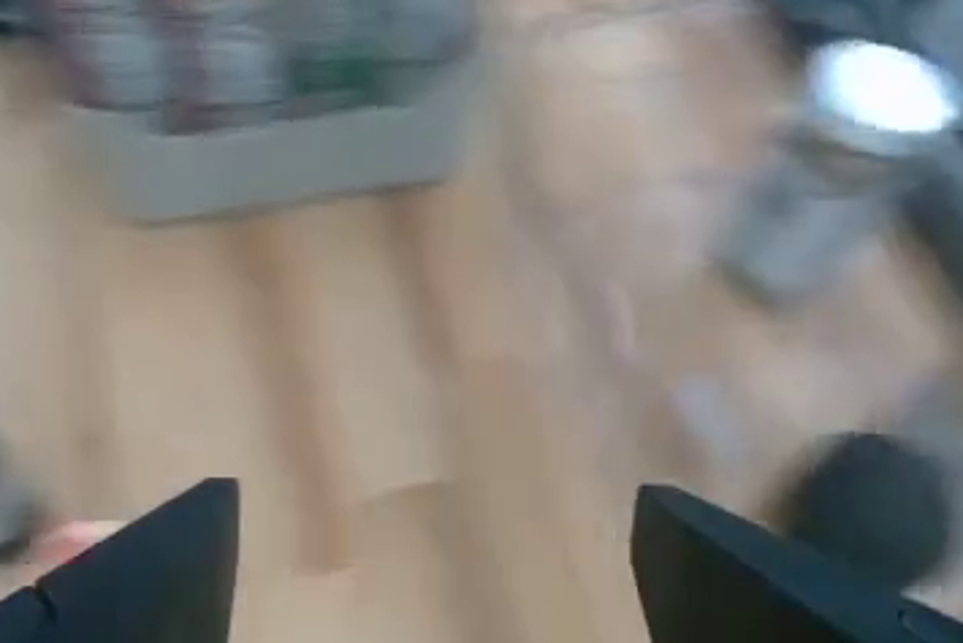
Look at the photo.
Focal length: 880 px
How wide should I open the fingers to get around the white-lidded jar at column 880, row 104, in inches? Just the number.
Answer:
2.0
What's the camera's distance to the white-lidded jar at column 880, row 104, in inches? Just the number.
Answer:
12.1
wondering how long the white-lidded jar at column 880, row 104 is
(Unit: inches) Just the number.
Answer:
4.5
